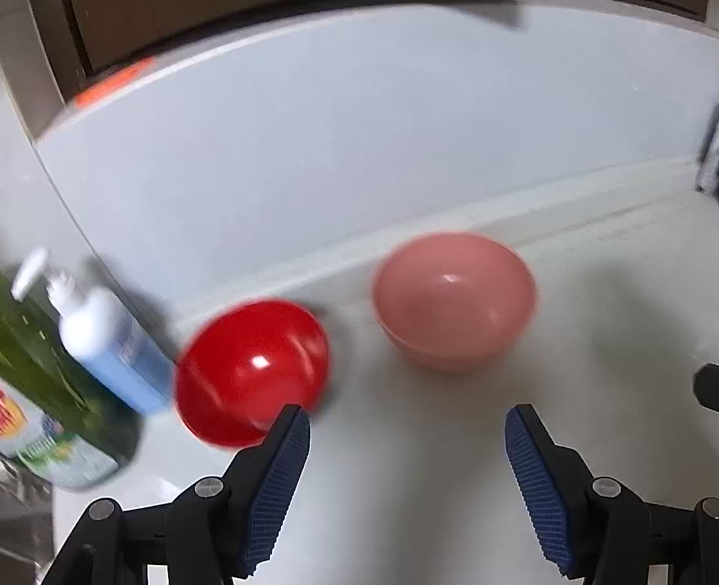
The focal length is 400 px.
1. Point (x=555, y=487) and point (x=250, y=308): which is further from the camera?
point (x=250, y=308)
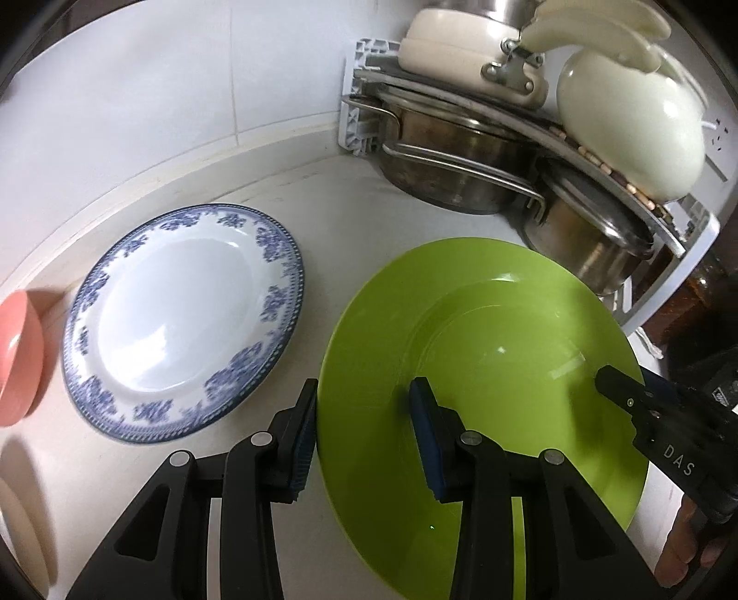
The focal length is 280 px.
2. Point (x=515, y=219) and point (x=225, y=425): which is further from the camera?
point (x=515, y=219)
